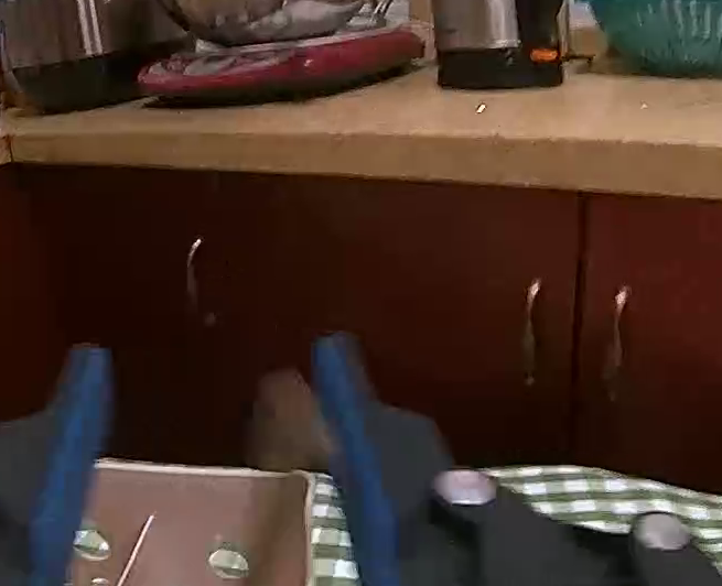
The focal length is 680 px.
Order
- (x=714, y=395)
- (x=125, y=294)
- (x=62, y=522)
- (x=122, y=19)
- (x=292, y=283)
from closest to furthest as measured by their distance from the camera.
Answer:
1. (x=62, y=522)
2. (x=714, y=395)
3. (x=292, y=283)
4. (x=125, y=294)
5. (x=122, y=19)

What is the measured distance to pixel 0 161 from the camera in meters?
0.79

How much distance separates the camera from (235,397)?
29.88 inches

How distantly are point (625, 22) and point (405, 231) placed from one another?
0.38 metres

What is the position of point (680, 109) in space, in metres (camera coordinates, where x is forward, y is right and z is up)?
(0.529, 0.285, 0.144)

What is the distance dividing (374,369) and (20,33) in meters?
0.71

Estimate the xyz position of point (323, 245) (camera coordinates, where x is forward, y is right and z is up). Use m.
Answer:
(0.620, -0.034, 0.044)

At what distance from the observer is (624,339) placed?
0.52m

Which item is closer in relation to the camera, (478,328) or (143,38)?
(478,328)

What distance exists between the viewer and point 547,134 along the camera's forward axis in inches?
19.02

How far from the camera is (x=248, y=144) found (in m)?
0.60

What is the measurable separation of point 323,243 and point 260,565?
410 mm

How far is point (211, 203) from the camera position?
66.7 cm

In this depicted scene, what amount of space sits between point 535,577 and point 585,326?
484 millimetres

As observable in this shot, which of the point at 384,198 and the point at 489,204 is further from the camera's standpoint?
the point at 384,198

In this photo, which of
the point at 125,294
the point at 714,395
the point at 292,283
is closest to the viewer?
the point at 714,395

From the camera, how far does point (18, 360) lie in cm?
86.5

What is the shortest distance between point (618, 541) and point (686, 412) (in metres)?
0.50

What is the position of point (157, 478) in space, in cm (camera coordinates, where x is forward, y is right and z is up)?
(22.9, -7.0, -6.8)

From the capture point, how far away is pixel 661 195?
1.459 ft

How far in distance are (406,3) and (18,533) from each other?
106.8 centimetres

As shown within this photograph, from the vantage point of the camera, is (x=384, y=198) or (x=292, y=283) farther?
(x=292, y=283)

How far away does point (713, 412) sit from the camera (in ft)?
1.64
